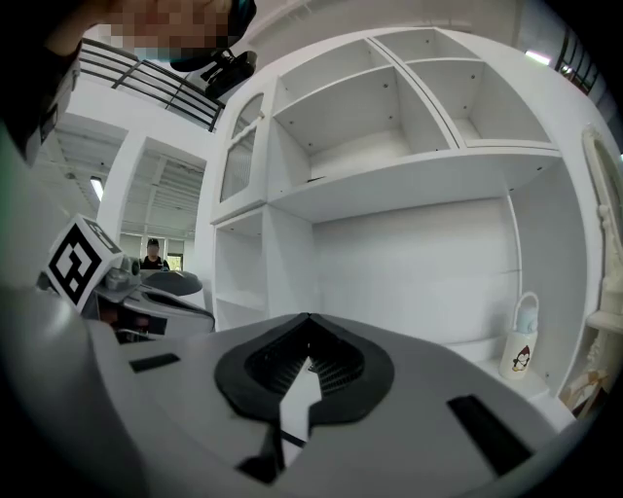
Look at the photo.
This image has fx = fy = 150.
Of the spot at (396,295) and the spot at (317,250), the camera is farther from the spot at (317,250).
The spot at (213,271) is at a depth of 450 mm.
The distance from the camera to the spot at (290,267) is 398 mm.
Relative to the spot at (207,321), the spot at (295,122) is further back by 264 mm.
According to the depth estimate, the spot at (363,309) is 450 mm from the camera.
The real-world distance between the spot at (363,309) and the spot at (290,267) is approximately 281 mm.
